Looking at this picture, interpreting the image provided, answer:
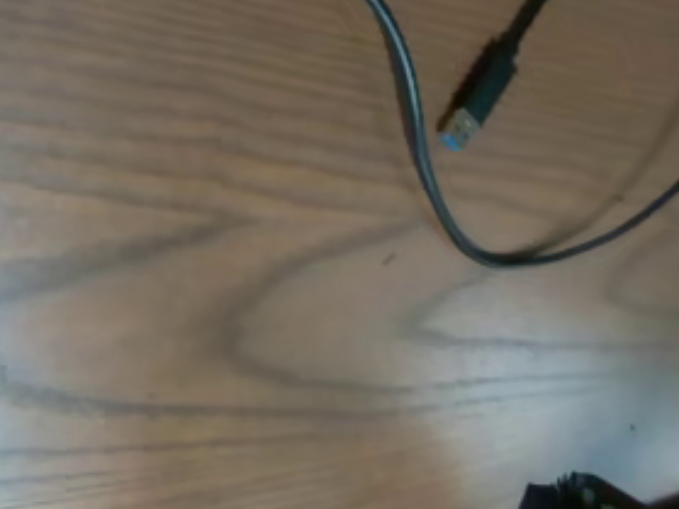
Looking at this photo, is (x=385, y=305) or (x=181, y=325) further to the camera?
(x=385, y=305)

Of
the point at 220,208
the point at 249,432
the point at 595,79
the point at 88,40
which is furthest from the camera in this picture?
the point at 595,79

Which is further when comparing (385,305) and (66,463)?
(385,305)

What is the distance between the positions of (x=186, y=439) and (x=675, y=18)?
0.940 feet

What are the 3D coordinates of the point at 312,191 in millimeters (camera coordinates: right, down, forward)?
(-10, -23, 283)

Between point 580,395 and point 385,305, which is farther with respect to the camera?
point 580,395

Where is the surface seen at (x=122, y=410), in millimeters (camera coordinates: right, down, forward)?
(-75, 54, 268)

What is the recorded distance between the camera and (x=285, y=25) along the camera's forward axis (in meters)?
0.25

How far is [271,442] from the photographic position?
0.32 m

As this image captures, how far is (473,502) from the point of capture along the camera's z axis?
1.426ft

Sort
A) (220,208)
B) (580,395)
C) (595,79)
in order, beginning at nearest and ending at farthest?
(220,208)
(595,79)
(580,395)

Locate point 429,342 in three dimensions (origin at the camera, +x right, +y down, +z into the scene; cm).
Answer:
(3.8, 3.8, 35.8)

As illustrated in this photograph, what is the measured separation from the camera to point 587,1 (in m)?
0.34

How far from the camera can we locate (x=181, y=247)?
0.26 m

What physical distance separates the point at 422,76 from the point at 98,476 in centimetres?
18.5

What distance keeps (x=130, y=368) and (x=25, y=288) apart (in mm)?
51

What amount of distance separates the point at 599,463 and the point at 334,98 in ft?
1.10

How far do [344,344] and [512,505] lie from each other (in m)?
0.20

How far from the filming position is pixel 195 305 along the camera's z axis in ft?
0.89

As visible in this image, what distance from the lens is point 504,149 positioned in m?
0.34

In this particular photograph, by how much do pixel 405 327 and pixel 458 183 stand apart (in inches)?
2.55

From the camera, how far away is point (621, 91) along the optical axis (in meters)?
0.38

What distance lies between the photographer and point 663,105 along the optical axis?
40.1 cm
